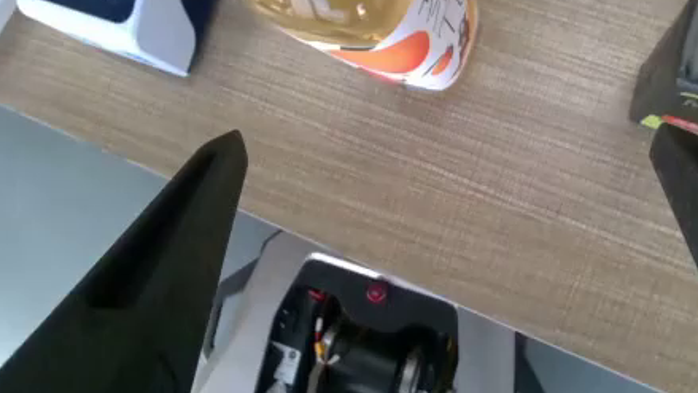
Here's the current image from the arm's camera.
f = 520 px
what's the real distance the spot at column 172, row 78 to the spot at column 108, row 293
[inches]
11.7
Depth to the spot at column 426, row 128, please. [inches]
11.5
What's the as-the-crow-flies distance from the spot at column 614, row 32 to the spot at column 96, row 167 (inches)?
49.3
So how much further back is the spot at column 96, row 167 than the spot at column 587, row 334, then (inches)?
40.1
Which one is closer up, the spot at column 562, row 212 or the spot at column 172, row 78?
spot at column 562, row 212
